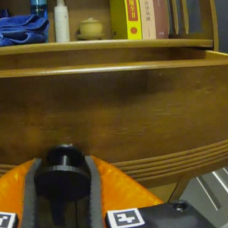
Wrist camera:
Taking depth into account, the countertop located at x=175, y=43 and the blue bottle located at x=38, y=3 are 18.3 inches apart.
Weighing the white pump bottle located at x=60, y=16 against the countertop located at x=175, y=43 for camera distance, the nearer is the countertop.
The small lidded jar located at x=91, y=29 has a depth from the camera of 22.2 inches.
The distance separating the spot at x=16, y=97 and the spot at x=16, y=125 is roughly 1.1 inches.
The z-distance from the camera to the blue bottle located at x=38, y=3 is 19.5 inches.
